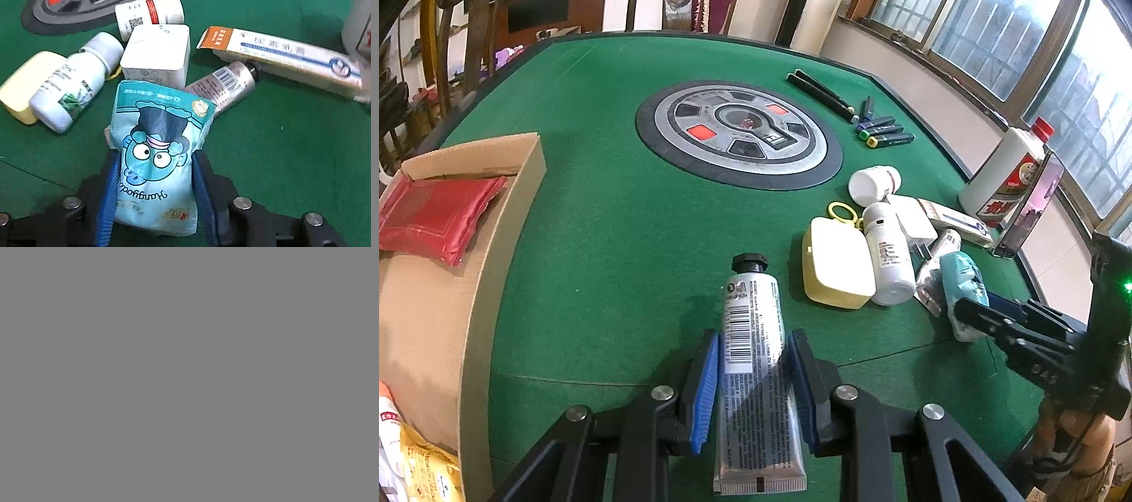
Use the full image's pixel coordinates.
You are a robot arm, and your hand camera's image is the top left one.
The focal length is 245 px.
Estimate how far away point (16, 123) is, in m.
0.180
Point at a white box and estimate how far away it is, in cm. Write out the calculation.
Pixel: (157, 52)
Edge pixels: (125, 47), (189, 58)
Span in pixels = sqrt((189 - 125)**2 + (58 - 47)**2) = 65 px
Physical span ~ 4.8 cm
Distance = focal length * physical span / span in pixels = 245 * 4.8 / 65 = 18.1 cm
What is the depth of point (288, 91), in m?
0.161
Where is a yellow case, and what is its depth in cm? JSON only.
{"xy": [18, 88], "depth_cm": 17.6}
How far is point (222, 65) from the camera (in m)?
0.187
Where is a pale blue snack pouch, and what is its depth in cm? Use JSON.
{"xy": [161, 148], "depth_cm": 11.0}
